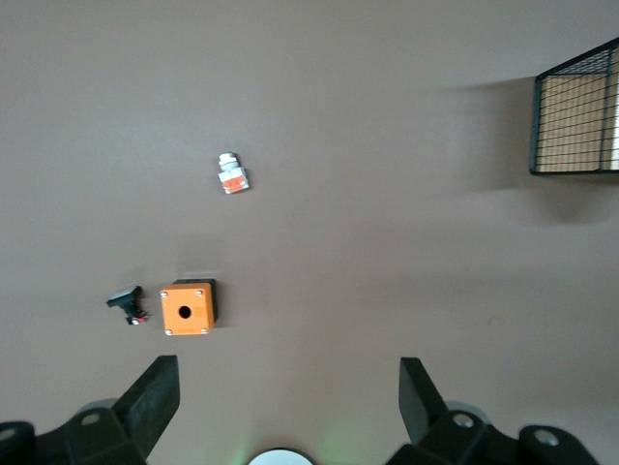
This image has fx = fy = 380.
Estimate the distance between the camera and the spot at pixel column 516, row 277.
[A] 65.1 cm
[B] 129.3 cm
[A] 65.1 cm
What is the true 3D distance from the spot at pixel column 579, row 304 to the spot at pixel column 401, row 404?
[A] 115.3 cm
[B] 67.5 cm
[B] 67.5 cm
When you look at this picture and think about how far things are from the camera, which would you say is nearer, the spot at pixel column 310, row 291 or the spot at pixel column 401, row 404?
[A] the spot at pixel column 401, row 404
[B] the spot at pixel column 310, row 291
[A] the spot at pixel column 401, row 404
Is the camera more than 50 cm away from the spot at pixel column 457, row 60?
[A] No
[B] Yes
[B] Yes
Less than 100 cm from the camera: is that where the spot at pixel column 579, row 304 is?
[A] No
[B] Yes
[B] Yes
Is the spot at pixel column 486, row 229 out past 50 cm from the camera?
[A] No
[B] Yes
[B] Yes
